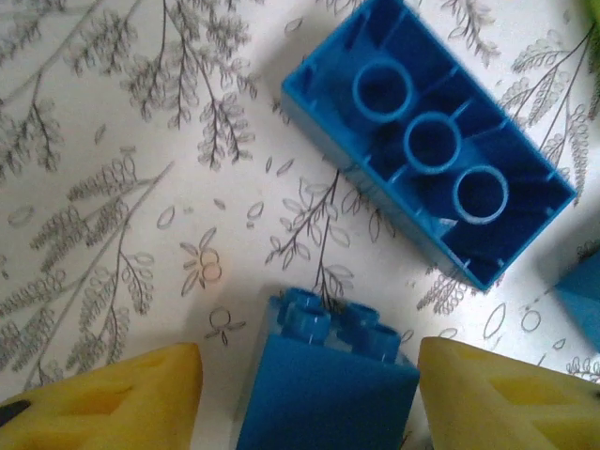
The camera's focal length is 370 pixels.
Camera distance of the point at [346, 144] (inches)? 3.1 in
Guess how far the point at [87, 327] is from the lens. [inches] 3.8 in
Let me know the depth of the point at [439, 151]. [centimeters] 8.6 cm
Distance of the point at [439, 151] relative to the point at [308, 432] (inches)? 2.6 in
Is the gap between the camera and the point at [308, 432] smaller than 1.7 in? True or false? False
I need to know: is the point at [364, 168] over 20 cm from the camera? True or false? False
